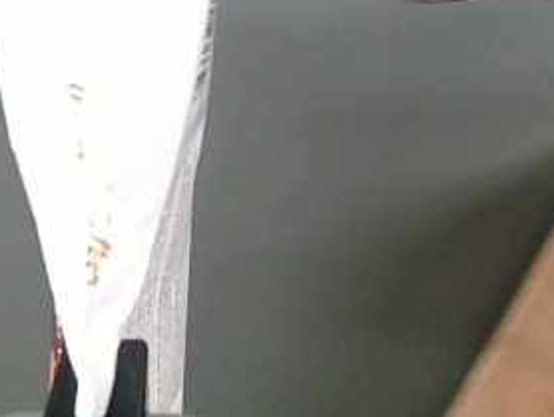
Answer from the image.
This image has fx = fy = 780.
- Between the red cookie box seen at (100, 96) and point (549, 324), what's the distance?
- 539 mm
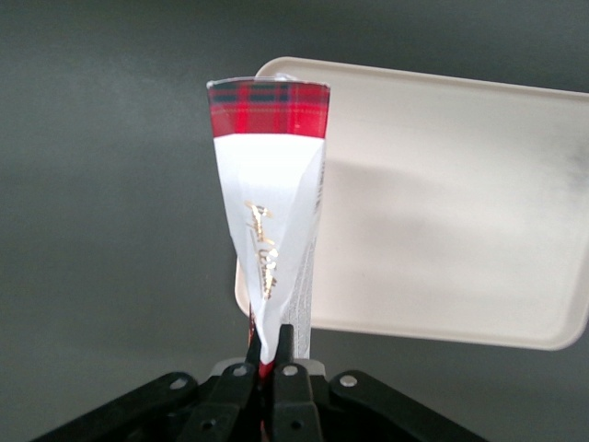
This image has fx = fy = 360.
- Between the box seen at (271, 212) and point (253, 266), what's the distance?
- 20 mm
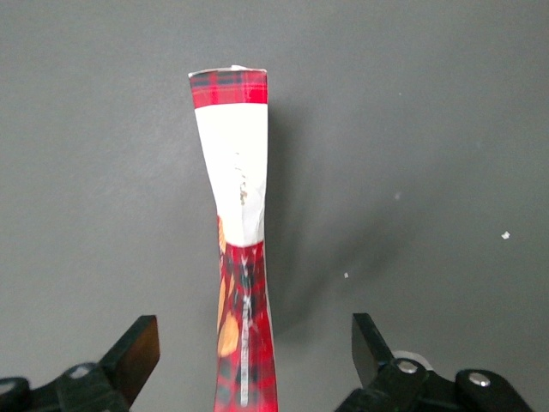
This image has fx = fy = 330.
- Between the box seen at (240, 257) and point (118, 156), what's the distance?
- 162 mm
